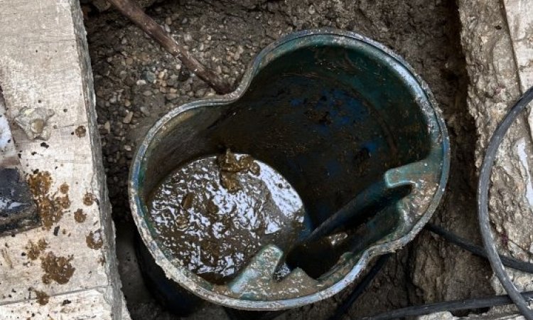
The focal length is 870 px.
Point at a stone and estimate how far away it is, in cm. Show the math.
Position in the image: (35, 122)
Opposite edges: (18, 112), (50, 132)
Span in the image = √((50 − 18)² + (132 − 112)²) = 38 px
True span ≈ 6.5 cm
Depth = focal length × true span / span in the image = 870 × 6.5 / 38 = 148.8 cm
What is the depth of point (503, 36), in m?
1.680
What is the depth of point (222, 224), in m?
2.024
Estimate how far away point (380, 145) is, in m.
1.803
